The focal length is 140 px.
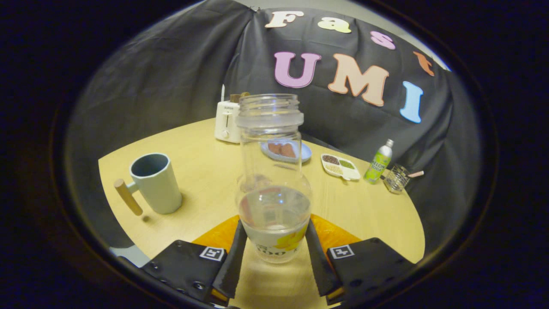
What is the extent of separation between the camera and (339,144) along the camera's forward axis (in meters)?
0.776

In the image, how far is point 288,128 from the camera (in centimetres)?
8.1

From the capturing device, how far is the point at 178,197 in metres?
0.204

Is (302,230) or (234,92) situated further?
(234,92)

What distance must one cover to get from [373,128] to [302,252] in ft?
2.495

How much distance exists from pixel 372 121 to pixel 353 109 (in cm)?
13.3

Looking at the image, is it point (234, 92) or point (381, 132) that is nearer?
point (381, 132)

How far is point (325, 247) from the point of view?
7.7cm

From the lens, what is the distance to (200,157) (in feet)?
1.261

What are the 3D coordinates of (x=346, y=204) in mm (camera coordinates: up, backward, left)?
(-126, -306, -173)

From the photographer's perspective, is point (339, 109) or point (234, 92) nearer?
point (339, 109)

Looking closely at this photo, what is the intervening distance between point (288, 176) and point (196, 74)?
0.943 metres

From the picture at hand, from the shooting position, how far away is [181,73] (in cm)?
49.0

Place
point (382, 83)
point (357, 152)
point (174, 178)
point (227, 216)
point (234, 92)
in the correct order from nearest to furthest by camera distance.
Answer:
1. point (174, 178)
2. point (227, 216)
3. point (382, 83)
4. point (357, 152)
5. point (234, 92)

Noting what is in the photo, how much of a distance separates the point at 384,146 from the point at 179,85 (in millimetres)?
1028

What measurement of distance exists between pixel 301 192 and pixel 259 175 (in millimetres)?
34

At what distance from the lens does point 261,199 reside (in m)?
0.091

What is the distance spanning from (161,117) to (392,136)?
128.5 centimetres

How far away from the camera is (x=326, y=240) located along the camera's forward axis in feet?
0.284

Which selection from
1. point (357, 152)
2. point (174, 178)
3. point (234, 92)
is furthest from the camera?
point (234, 92)

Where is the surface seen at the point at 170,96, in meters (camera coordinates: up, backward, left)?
(0.402, -0.520, 0.591)

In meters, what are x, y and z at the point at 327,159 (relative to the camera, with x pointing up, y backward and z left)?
(0.002, -0.491, -0.182)

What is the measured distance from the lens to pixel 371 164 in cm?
41.7
